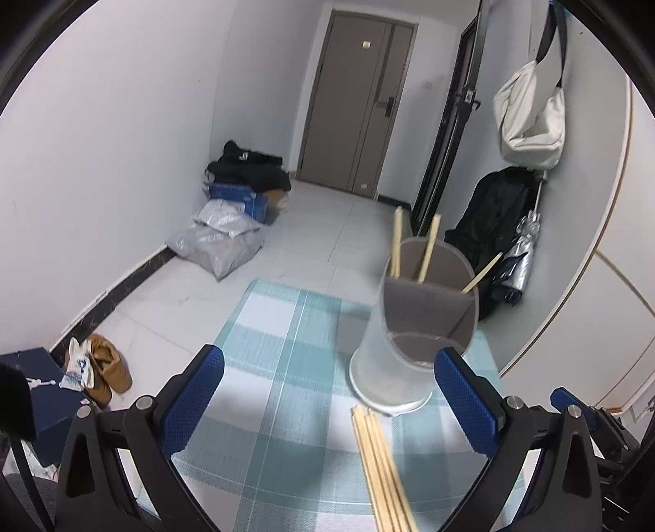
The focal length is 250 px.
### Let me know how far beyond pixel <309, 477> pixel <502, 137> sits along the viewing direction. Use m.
0.201 metres

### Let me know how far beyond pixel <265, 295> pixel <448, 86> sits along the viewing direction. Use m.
1.263 metres

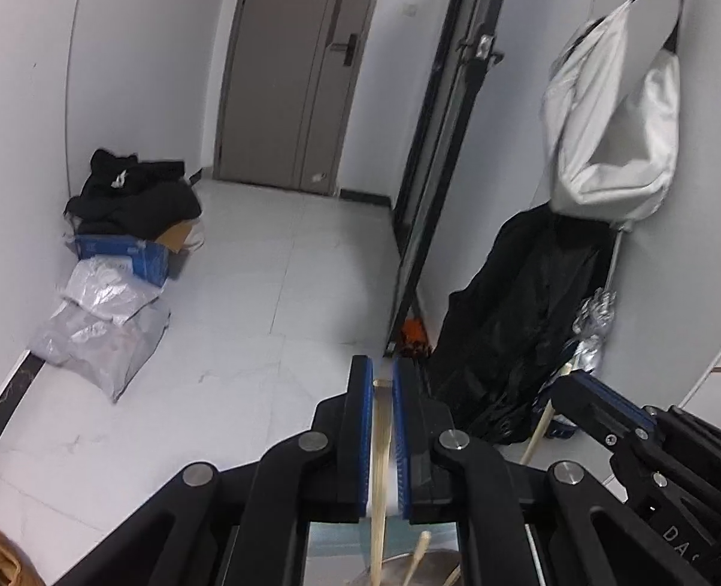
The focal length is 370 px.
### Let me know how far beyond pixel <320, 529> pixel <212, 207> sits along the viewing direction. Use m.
1.625 metres

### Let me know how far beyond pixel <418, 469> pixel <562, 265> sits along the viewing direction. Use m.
0.361 metres

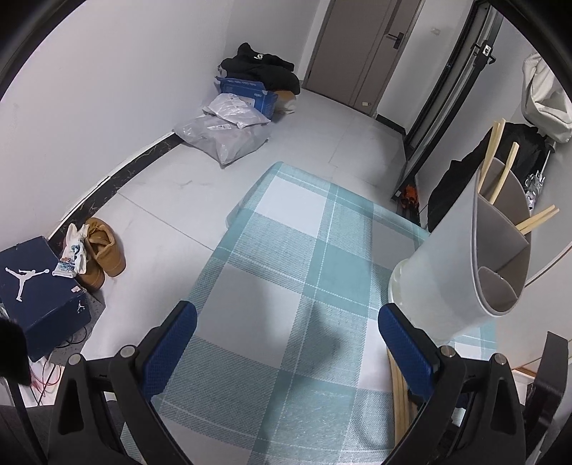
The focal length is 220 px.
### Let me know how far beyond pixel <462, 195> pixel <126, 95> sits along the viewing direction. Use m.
0.369 metres

